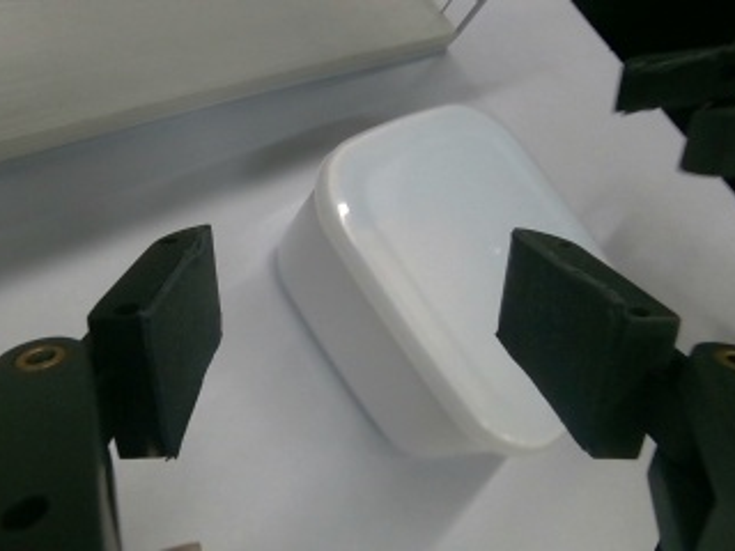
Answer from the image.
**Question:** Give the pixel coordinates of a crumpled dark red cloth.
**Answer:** No crumpled dark red cloth visible.

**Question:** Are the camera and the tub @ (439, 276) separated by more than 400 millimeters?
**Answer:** No.

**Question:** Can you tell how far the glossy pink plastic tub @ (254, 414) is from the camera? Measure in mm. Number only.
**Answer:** Not found.

